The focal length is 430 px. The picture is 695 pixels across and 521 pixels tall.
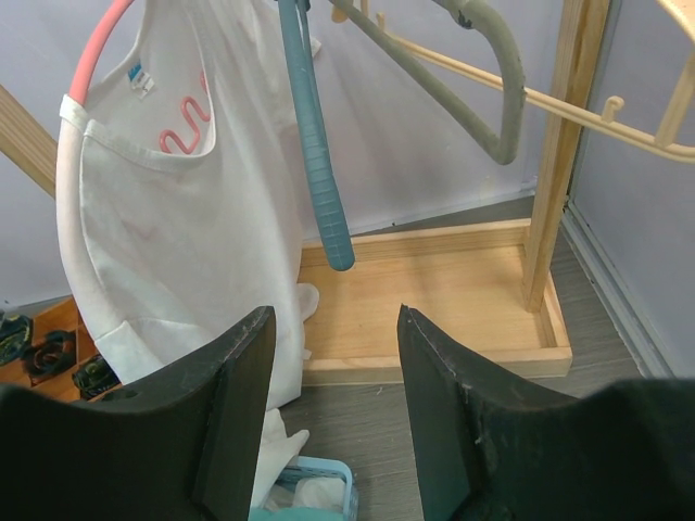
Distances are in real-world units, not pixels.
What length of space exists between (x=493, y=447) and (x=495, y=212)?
74.9cm

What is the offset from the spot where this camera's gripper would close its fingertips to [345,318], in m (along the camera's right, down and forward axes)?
(0.009, 0.066, 0.526)

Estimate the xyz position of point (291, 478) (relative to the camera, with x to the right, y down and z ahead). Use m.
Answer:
(-0.058, 0.247, 0.491)

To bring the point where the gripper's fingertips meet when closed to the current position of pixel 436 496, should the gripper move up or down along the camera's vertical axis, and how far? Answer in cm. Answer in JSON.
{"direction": "down", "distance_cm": 3.3}

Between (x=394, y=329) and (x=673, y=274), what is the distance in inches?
14.20

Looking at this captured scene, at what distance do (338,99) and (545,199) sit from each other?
1.093 feet

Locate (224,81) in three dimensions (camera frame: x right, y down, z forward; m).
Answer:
(-0.109, -0.170, 0.393)

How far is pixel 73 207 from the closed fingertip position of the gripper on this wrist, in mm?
211

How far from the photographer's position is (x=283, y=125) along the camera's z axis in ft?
1.665

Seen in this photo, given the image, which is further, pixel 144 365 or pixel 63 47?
pixel 63 47

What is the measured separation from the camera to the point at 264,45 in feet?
1.442

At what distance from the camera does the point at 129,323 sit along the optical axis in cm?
29.9

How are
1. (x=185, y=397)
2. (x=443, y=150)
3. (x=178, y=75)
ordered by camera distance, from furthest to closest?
(x=443, y=150)
(x=178, y=75)
(x=185, y=397)

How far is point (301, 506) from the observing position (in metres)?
0.465

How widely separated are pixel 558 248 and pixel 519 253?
6.3 centimetres

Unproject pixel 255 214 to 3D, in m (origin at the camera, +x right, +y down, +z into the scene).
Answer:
(-0.091, -0.054, 0.451)

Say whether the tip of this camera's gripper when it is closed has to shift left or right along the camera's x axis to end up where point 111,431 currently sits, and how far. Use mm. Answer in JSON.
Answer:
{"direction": "left", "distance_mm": 23}

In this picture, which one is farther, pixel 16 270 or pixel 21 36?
pixel 16 270

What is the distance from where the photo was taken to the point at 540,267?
52.0cm

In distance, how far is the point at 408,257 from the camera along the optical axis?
0.720m

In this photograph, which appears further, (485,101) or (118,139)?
(485,101)

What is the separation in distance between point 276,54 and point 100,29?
0.203 meters

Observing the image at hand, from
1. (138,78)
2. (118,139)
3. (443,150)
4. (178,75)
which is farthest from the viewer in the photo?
(443,150)

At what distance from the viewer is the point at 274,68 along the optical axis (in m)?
0.462

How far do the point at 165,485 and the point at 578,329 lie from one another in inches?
24.71

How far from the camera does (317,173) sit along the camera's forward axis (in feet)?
0.726

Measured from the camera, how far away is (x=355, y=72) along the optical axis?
1.948ft
